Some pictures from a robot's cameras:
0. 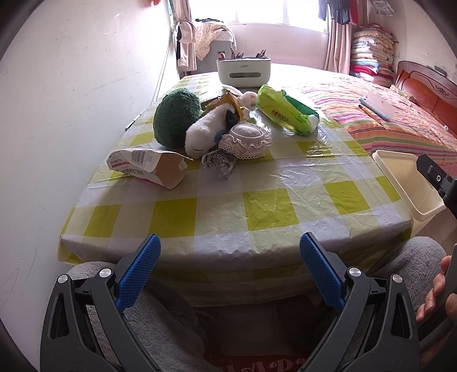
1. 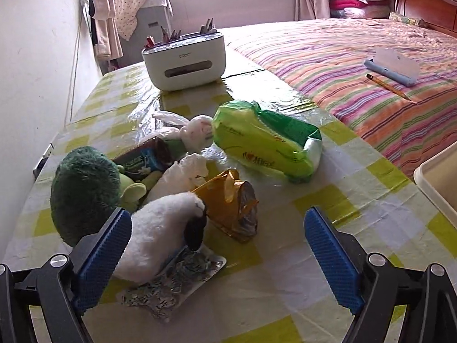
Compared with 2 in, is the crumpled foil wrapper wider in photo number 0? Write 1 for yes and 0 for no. 0
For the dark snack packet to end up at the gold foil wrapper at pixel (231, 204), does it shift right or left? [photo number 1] right
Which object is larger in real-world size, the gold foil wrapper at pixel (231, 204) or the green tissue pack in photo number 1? the green tissue pack
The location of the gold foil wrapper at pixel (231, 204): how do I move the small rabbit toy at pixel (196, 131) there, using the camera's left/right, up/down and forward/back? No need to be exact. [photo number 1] right 2 in; down 3 in; back 4 in
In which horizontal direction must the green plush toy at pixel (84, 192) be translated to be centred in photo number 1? right
